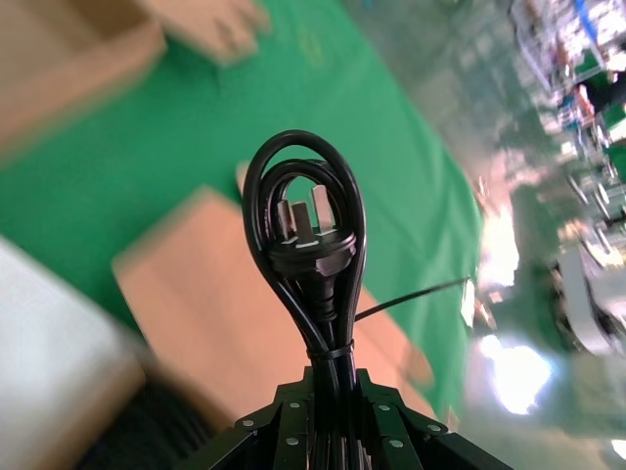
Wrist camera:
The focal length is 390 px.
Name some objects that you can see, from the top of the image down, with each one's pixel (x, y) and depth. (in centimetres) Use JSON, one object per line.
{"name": "brown cardboard box", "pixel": [56, 55], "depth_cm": 28.7}
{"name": "brown cardboard box", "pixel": [194, 287], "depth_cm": 25.6}

